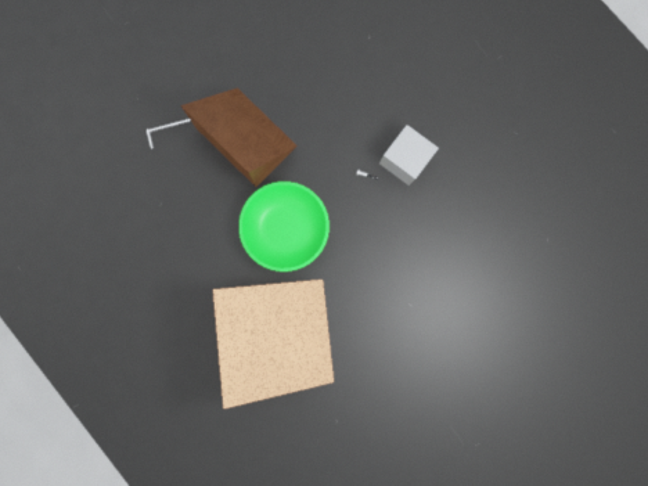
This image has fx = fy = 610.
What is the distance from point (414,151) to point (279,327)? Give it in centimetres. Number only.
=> 23.3
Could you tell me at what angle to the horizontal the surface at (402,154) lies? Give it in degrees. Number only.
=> 0
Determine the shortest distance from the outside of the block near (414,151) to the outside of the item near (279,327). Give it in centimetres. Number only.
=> 14.2
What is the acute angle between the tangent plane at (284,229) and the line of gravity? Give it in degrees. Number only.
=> 90
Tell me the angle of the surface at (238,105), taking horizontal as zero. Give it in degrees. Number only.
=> 52
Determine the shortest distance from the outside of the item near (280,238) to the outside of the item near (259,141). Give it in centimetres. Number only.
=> 0.9
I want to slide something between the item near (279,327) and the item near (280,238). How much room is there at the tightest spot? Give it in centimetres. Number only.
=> 1.2
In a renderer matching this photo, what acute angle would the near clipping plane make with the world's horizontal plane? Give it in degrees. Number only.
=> 5
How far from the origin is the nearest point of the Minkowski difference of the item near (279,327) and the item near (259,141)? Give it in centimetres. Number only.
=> 11.0
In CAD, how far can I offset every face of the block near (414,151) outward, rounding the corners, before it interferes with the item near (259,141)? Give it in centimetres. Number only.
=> 9.4
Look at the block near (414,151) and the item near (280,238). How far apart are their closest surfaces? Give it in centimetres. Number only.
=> 8.1
